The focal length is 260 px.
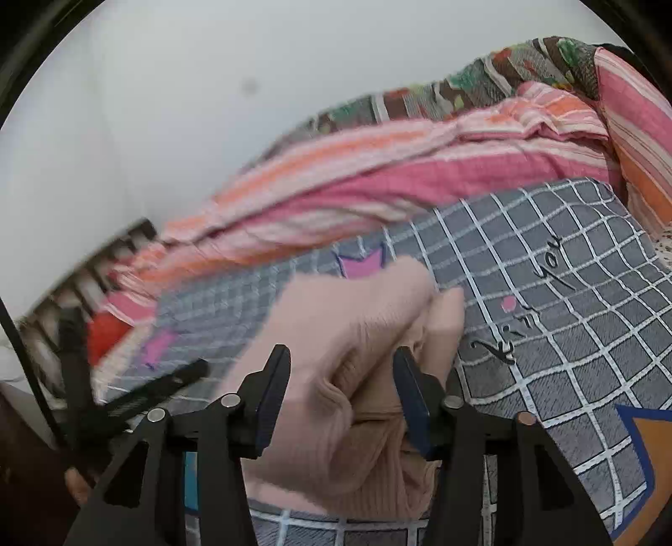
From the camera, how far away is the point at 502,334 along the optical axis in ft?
0.61

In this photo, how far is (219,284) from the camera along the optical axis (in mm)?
520

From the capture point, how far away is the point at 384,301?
189mm

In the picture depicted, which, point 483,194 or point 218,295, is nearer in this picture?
point 483,194

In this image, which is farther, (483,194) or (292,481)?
(483,194)

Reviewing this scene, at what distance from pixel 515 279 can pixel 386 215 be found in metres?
0.23

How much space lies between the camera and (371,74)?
45.1cm

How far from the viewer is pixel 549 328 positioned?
0.17 metres

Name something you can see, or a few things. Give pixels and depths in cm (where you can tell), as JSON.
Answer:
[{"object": "headboard", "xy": [97, 269]}, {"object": "pink star", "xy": [158, 349], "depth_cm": 45.2}]

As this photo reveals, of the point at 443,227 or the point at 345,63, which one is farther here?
the point at 345,63

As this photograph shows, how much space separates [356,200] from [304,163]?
129mm

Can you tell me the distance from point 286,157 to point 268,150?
0.13m

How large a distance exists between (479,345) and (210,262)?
0.58m

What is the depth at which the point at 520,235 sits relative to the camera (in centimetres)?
25.9

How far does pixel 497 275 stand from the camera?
0.25 meters

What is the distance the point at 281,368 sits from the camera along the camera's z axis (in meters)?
0.10

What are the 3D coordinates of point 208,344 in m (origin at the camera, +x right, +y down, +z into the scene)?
(-0.227, 0.099, 0.395)

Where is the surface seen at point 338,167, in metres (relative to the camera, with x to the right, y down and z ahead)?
(-0.004, -0.195, 0.396)
